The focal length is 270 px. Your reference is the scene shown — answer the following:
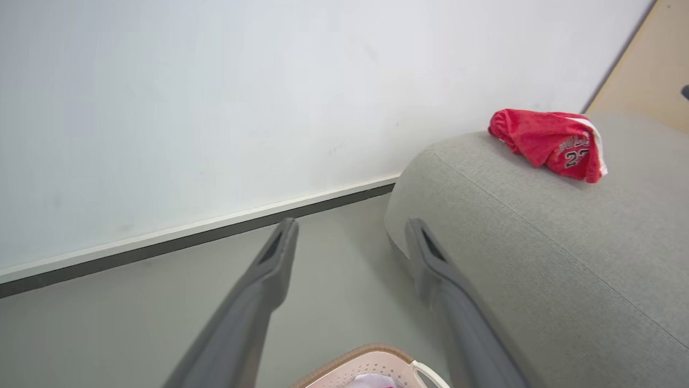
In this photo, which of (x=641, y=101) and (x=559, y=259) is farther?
(x=641, y=101)

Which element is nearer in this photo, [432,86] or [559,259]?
[559,259]

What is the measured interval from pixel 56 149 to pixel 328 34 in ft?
1.705

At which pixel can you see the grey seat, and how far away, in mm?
(542, 259), 363 mm

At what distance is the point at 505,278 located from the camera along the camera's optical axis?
39.7cm

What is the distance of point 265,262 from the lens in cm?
8.5

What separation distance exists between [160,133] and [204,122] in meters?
0.079

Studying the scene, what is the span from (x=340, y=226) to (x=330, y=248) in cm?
9.1

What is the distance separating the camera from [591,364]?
313mm

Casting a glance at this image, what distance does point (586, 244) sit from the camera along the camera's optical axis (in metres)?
0.347

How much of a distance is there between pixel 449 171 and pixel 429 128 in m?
0.412

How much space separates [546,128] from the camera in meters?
0.415

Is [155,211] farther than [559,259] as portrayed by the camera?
Yes

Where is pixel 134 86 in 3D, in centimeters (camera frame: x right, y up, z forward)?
(-34.3, 17.6, 43.1)

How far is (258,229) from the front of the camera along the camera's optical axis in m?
0.736

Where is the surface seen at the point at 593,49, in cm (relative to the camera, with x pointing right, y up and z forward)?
(101.3, 59.1, 105.2)

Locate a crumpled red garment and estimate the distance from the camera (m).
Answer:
[553, 142], 0.414 m

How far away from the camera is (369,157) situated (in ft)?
2.627

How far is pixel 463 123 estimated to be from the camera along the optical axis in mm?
928
